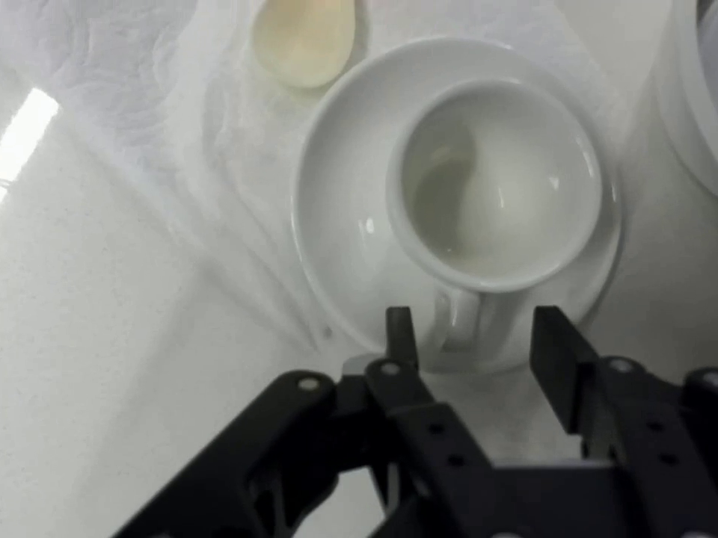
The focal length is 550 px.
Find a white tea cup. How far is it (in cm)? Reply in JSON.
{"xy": [504, 202], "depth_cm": 20.3}
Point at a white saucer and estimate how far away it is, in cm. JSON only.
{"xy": [343, 217], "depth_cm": 19.3}
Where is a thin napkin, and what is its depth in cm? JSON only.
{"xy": [120, 98], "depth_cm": 19.5}
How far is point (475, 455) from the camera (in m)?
0.09
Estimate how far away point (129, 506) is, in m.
0.19
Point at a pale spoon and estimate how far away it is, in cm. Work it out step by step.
Position in the image: (305, 40)
Opposite edges: (250, 45), (354, 45)
Apparent size = 354 − 250 = 104 px
Real size ≈ 3.7 cm
Depth = focal length × real size ÷ apparent size = 550 × 3.7 ÷ 104 = 19.6 cm
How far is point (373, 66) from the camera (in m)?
0.19
